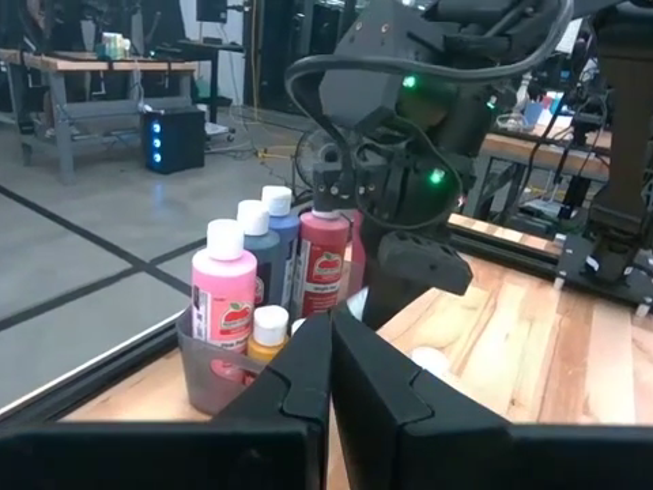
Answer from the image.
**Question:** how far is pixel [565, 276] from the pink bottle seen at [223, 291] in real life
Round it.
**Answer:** It's about 0.6 m.

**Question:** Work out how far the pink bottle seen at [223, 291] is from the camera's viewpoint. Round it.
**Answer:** Looks like 0.3 m.

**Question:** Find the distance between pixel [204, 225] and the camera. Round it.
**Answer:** 2.8 m or so.

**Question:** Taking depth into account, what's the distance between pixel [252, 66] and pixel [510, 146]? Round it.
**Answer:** 3.9 m

